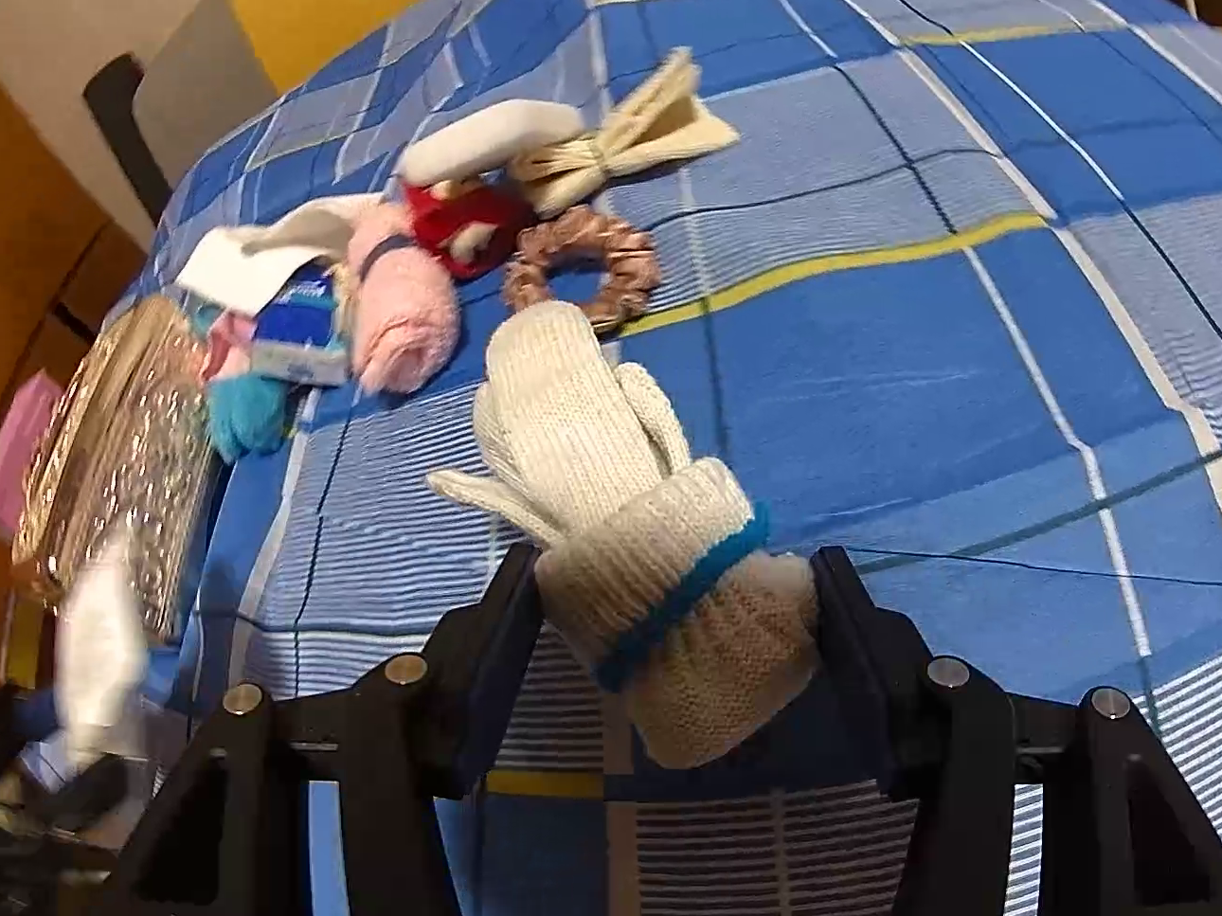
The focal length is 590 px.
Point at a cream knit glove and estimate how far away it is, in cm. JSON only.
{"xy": [660, 583], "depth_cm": 9.8}
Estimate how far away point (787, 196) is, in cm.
22.3
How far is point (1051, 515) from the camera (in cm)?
12.5
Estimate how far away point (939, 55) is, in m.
0.249
